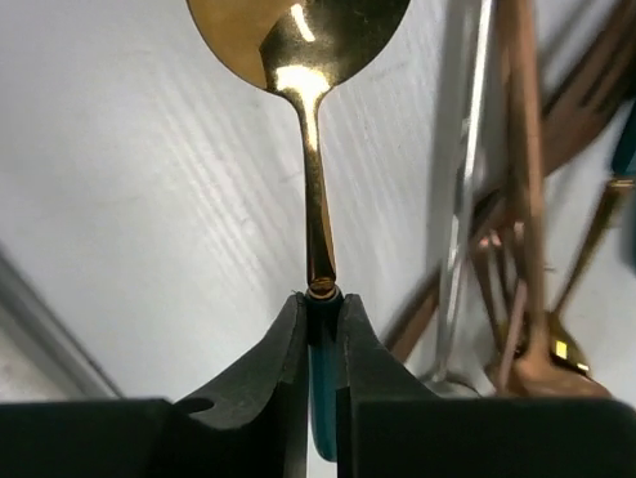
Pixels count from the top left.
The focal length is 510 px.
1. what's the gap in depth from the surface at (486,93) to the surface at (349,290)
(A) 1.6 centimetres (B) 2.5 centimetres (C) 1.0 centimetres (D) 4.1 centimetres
D
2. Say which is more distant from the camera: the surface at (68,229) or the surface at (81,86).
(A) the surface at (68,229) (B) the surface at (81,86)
A
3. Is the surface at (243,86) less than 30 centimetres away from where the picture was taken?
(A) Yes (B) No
A
